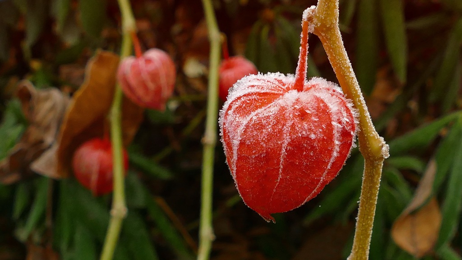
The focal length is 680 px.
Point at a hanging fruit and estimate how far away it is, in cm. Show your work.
Pixel: (96, 165)
Opposite edges: (94, 138), (97, 196)
Span in the image = √((97 - 94)² + (196 - 138)²) = 58 px
Real span ≈ 3.8 cm
Depth = focal length × real span / span in the image = 680 × 3.8 / 58 = 44.6 cm
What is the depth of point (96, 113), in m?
0.477
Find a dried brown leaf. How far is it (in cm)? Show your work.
Pixel: (94, 110)
Opposite edges: (62, 175), (118, 57)
Span in the image = √((118 - 62)² + (175 - 57)²) = 131 px
Real span ≈ 9.0 cm
Depth = focal length × real span / span in the image = 680 × 9.0 / 131 = 46.7 cm
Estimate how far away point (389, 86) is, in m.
0.636
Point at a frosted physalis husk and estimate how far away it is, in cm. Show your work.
Pixel: (285, 136)
Opposite edges: (261, 215), (305, 19)
Span in the image = √((305 - 261)² + (215 - 19)²) = 201 px
Real span ≈ 7.7 cm
Depth = focal length × real span / span in the image = 680 × 7.7 / 201 = 26.0 cm
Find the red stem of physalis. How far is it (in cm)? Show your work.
Pixel: (302, 58)
Opposite edges: (298, 90), (306, 20)
Span in the image = √((306 - 298)² + (90 - 20)²) = 70 px
Real span ≈ 2.7 cm
Depth = focal length × real span / span in the image = 680 × 2.7 / 70 = 26.2 cm
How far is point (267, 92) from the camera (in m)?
0.265
